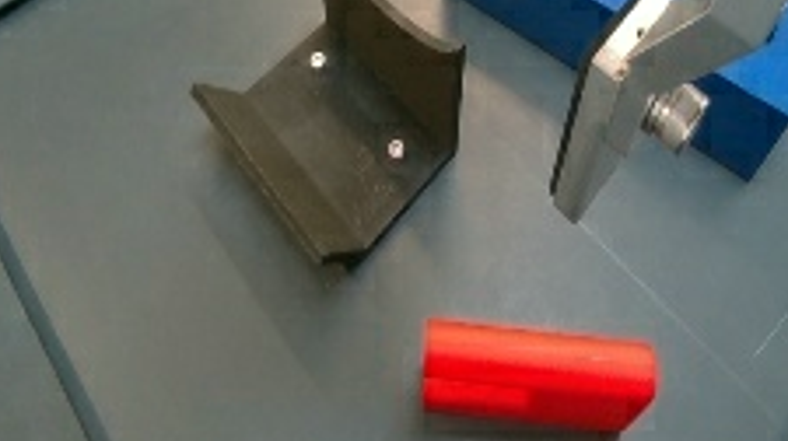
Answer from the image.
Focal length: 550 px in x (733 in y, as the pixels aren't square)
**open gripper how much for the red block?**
Somewhere near 4.0 centimeters.

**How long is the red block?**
Around 9.8 centimeters long.

